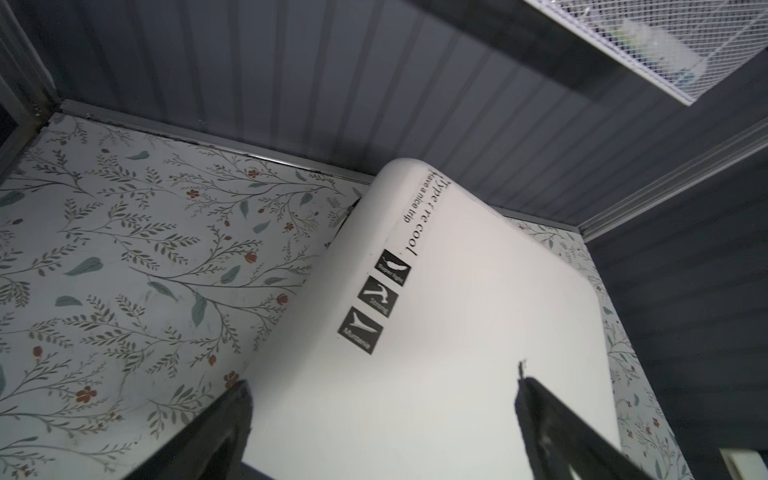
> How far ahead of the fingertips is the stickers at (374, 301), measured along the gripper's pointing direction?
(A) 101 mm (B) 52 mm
(A)
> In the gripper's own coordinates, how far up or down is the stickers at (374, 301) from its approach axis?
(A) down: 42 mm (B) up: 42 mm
(A)
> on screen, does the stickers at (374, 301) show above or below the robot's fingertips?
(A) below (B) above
(B)
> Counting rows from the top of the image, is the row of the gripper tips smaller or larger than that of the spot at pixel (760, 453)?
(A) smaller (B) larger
(A)
